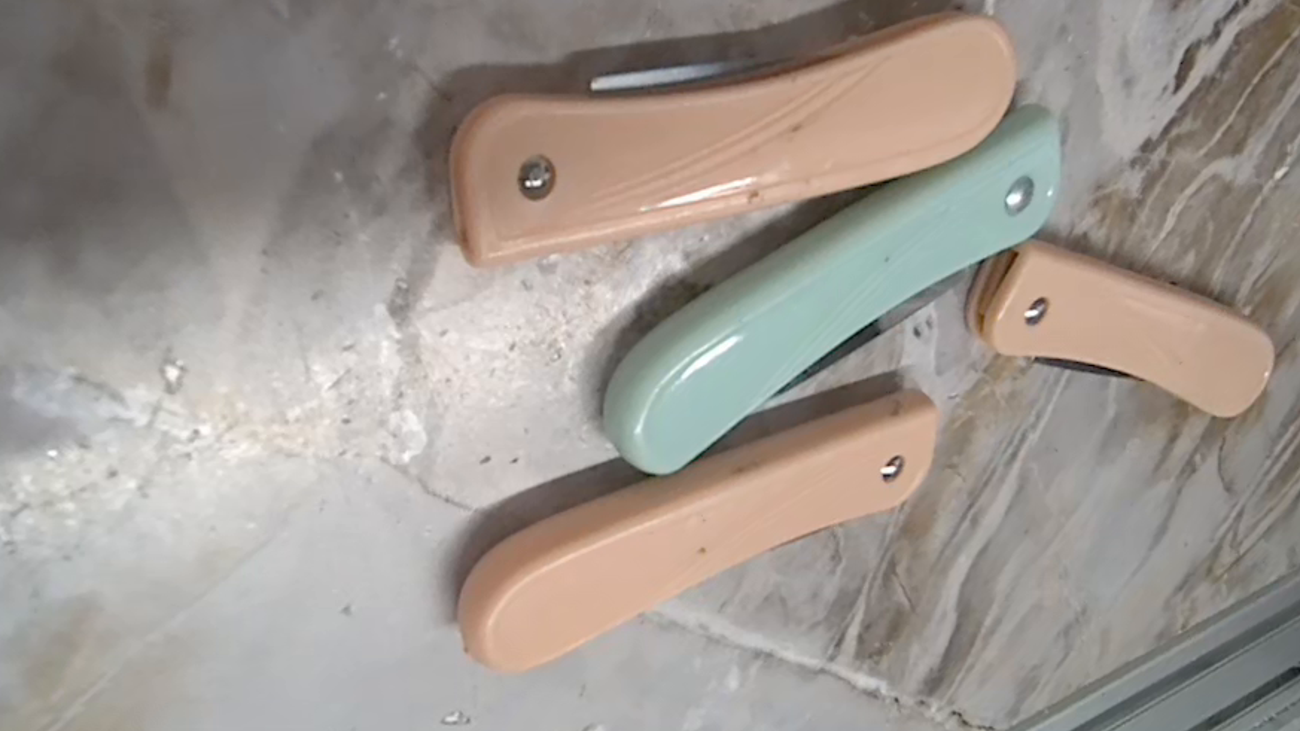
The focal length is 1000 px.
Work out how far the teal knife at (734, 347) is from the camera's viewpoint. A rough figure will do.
17 centimeters
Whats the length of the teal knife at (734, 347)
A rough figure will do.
10 centimeters
